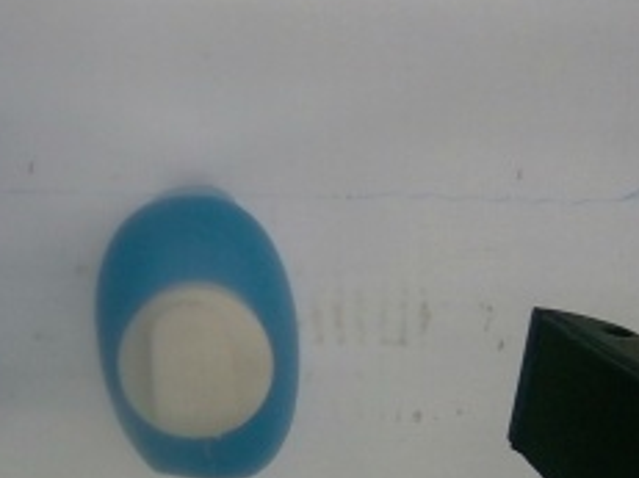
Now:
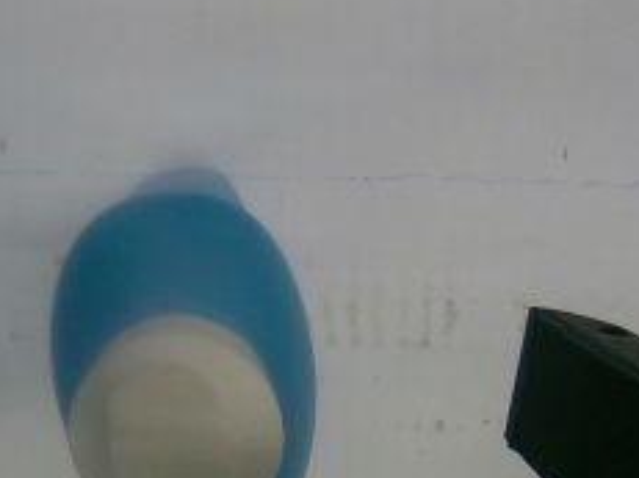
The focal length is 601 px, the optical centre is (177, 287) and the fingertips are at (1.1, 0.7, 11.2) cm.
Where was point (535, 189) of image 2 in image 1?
[495, 205]
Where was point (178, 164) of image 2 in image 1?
[185, 183]
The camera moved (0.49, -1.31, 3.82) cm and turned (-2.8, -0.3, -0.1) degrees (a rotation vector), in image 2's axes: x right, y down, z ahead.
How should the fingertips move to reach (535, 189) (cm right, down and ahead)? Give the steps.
Match in image 1: (495, 205)
Lens distortion: small
Without the rotation = (495, 205) rotated by (2.8, 0.3, 0.1) degrees = (502, 175)
Shift in x = 502 - 535 = -33 px
Pixels from centre = 502 - 177 = 325 px
Depth = (focal length * move right - pixels from centre * move ahead) / shift = (601 * 0.49 - 325 * 3.82) / (-33) = (294.49 - 1241.5) / (-33) = -947.01 / (-33) = 28.7 cm
Right of the camera ~ 17.3 cm
Down from the camera ~ -4.7 cm
From the fingertips = (right, down, depth) - fingertips = (17.3, -4.7, 28.7) - (1.1, 0.7, 11.2) = (16.2, -5.4, 17.5) cm
Would closing now pinch that exact spot? no
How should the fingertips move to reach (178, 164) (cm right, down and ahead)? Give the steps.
Match in image 1: (185, 183)
Lens distortion: small, but there's too little parallax to triangulate reliably
Depth ~ 27.7 cm
Right of the camera = (x - centre x) * depth / focal length = (178 - 177) * 27.7 / 601 = 0.0 cm
Down from the camera = (y - centre y) * depth / focal length = (164 - 287) * 27.7 / 601 = -5.7 cm
From the fingertips = (right, down, depth) - fingertips = (0.0, -5.7, 27.7) - (1.1, 0.7, 11.2) = (-1.1, -6.4, 16.5) cm
Would closing now pinch that exact spot? no
